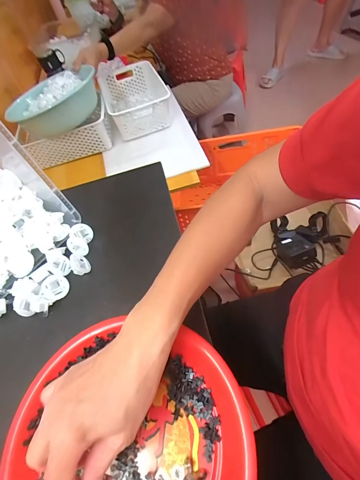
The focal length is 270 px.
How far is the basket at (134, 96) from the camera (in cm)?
100.1
